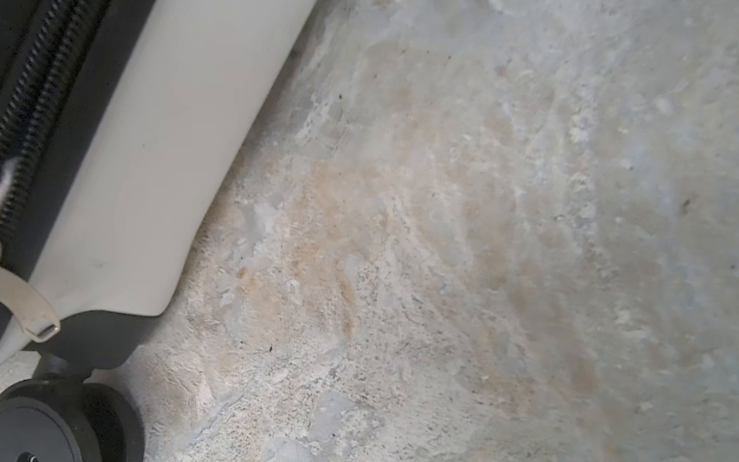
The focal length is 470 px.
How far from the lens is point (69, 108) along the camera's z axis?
122mm

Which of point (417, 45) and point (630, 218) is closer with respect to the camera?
point (630, 218)

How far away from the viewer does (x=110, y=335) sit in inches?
6.74

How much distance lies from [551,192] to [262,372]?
0.415 feet

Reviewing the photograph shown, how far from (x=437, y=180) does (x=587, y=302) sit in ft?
0.216

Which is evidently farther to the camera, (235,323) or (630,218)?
(235,323)

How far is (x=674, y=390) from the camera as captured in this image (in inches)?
6.20

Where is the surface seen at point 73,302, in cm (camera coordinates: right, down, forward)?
(-10.1, 2.2, 14.4)

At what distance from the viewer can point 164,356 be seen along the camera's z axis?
0.673 ft

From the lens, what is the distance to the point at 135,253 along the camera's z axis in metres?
0.164

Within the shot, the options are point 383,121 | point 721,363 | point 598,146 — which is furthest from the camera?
point 383,121

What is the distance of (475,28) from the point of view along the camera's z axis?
206 mm

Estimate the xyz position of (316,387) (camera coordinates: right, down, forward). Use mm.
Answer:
(-22, 60, 184)

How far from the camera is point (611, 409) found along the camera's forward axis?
0.524ft

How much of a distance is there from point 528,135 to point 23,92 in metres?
0.161

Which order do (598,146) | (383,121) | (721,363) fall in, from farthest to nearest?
(383,121) → (598,146) → (721,363)

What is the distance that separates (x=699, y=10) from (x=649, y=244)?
2.78 inches

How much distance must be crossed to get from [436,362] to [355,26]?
0.137 m

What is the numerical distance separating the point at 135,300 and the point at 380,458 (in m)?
0.114

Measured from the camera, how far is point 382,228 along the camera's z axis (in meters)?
0.195

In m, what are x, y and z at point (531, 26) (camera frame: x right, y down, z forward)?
(0.055, -0.066, 0.200)

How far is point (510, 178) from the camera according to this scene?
188 mm

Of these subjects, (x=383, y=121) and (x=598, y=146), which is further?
(x=383, y=121)
